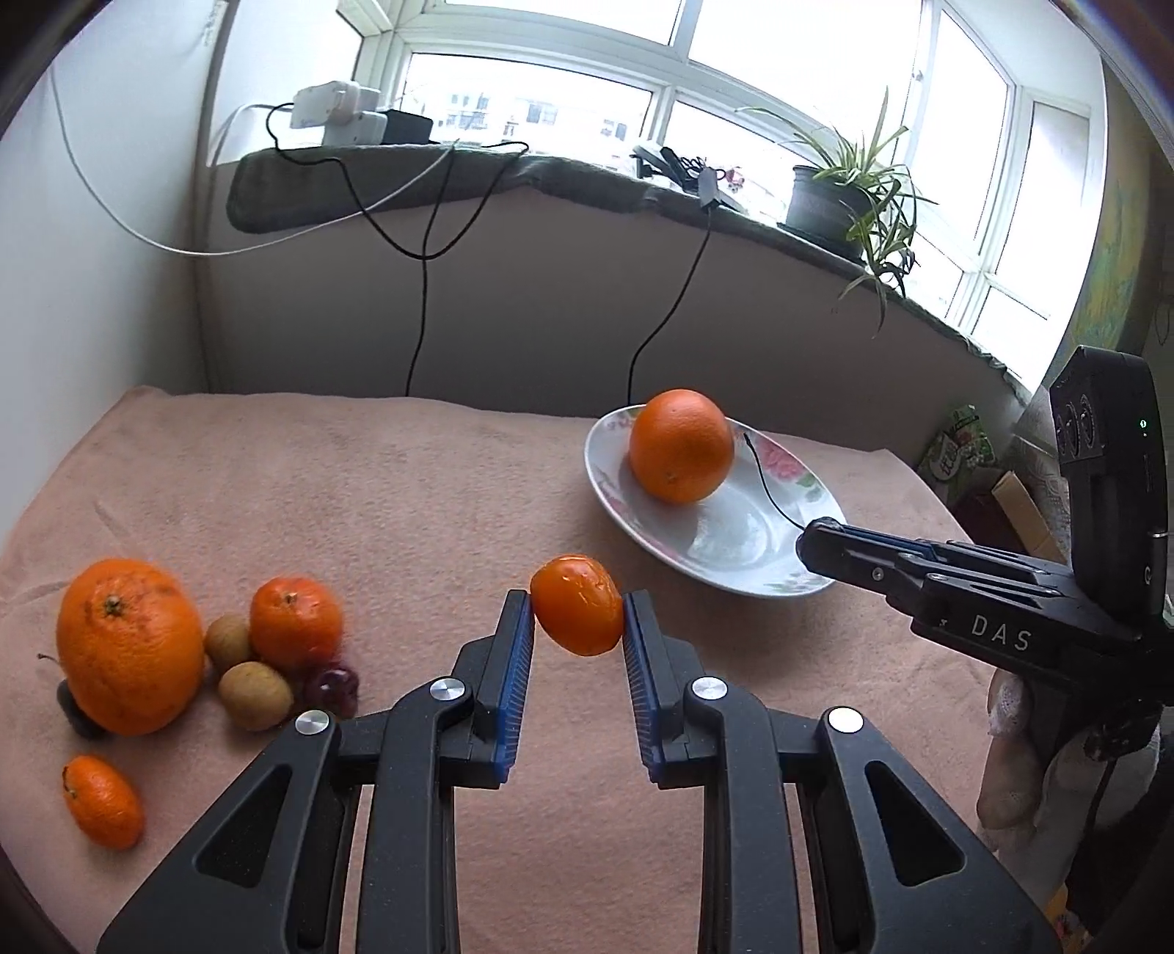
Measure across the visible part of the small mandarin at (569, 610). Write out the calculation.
Real span: about 2.2 cm
Opposite edges: (541, 625), (616, 587)
Apparent span = sqrt((616 - 541)^2 + (625 - 587)^2) = 84 px
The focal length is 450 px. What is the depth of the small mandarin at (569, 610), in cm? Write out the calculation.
Depth = focal length * real span / apparent span = 450 * 2.2 / 84 = 11.8 cm
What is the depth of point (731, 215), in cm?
39.5
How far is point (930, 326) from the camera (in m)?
0.53
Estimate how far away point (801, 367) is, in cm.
53.0
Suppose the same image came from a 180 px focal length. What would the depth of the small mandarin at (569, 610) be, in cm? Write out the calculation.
Depth = focal length * real span / apparent span = 180 * 2.2 / 84 = 4.7 cm
